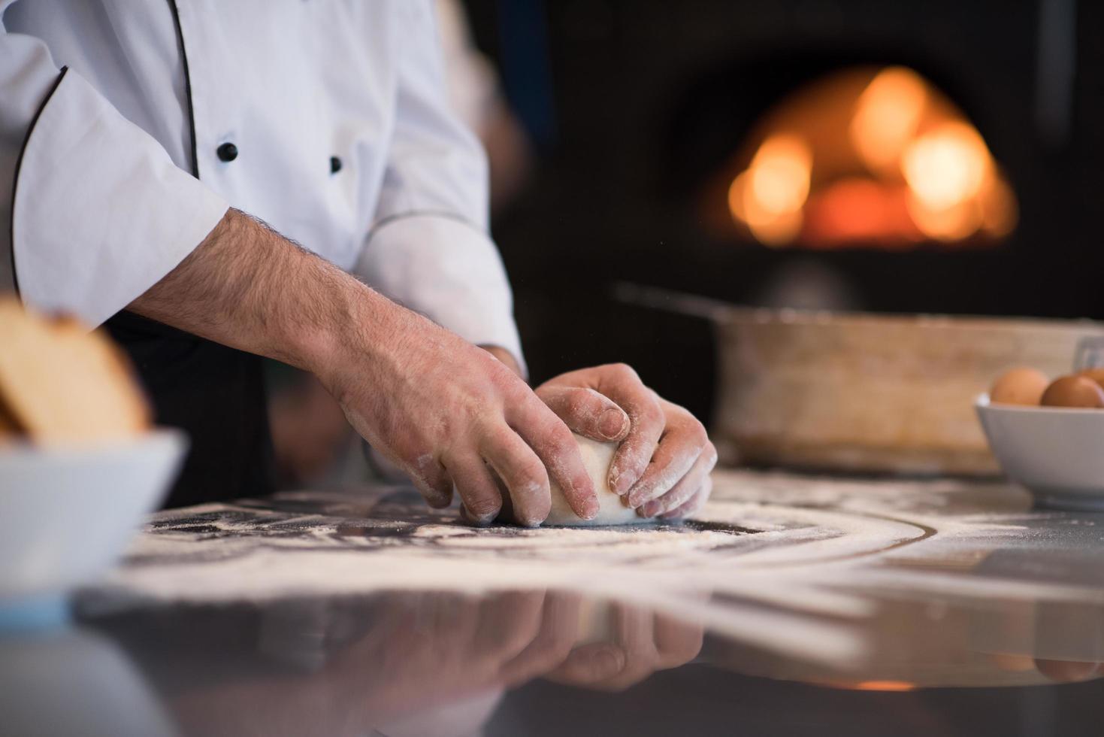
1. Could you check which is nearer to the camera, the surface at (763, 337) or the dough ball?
the dough ball
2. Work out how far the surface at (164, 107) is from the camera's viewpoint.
41.8 in
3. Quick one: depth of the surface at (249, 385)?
46.6 in
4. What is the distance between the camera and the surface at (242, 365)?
46.0 in
